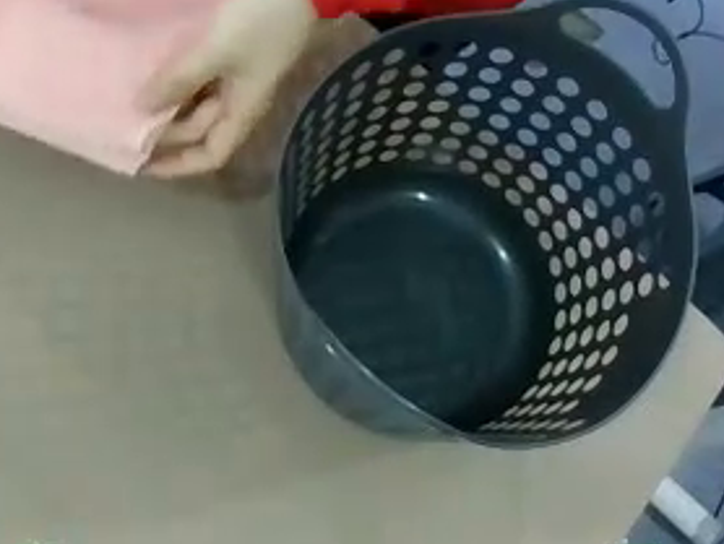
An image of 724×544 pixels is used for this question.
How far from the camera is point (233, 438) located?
2.103 ft

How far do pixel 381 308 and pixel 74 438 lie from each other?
9.39 inches

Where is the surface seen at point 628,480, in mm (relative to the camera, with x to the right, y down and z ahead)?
(207, 158, 694)

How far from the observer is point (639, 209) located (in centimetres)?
58.3

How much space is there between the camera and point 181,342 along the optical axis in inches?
25.66

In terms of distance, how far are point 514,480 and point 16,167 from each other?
0.434 metres

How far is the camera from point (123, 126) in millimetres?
567

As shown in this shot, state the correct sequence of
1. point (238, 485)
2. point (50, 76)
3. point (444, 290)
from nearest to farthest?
point (50, 76) → point (238, 485) → point (444, 290)

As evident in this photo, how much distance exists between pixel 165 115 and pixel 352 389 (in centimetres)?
20.3

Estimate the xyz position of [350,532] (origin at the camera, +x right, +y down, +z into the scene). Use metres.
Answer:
(-0.007, 0.181, 0.640)

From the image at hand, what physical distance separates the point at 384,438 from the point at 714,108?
60.37 inches

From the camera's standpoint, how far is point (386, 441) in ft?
2.173

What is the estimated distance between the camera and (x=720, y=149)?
6.196 ft

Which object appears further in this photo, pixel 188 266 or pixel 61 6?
pixel 188 266

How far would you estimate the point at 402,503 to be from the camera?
653 millimetres

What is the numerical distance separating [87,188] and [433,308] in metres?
0.270

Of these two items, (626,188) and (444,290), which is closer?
(626,188)

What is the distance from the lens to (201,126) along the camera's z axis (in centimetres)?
59.0

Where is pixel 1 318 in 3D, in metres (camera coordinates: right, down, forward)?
(-0.254, 0.031, 0.629)

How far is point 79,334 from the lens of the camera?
2.094 feet

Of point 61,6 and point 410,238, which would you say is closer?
point 61,6

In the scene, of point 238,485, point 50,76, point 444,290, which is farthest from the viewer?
point 444,290

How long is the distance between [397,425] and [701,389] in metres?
0.284
